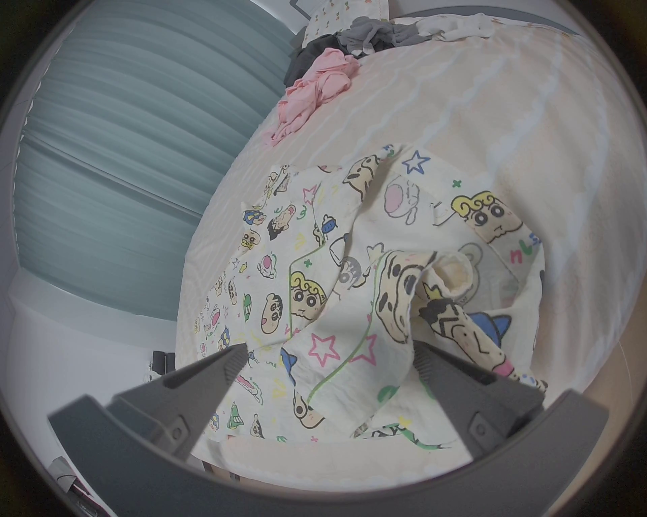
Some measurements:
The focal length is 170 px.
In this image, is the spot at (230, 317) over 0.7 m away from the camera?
No
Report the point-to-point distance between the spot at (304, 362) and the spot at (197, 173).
1.595 m
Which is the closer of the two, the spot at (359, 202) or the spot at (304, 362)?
The spot at (304, 362)
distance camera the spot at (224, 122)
0.980 m
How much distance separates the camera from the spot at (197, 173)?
1.116 m
